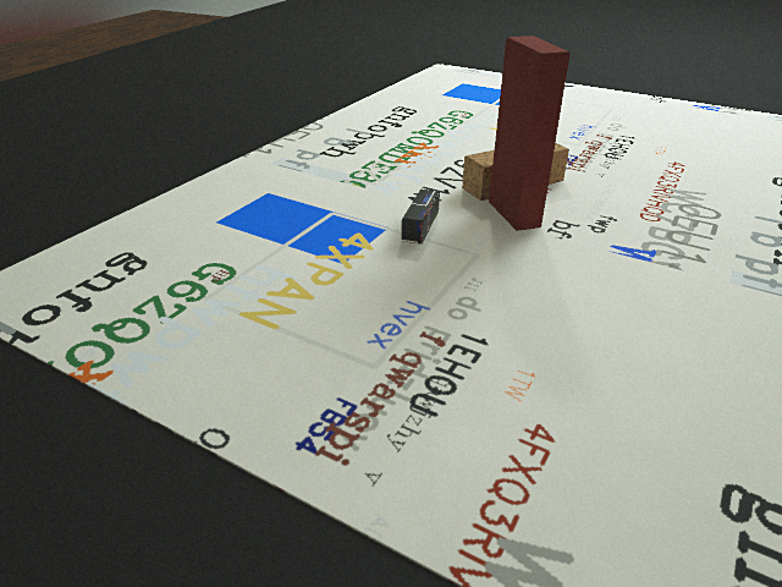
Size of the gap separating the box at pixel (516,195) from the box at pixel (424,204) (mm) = 44
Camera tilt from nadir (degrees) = 56
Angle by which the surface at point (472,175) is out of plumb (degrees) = 0
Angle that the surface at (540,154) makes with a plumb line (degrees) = 0
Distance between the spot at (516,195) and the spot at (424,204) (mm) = 65
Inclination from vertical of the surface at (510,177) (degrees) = 0
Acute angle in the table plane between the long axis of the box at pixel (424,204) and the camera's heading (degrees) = 17
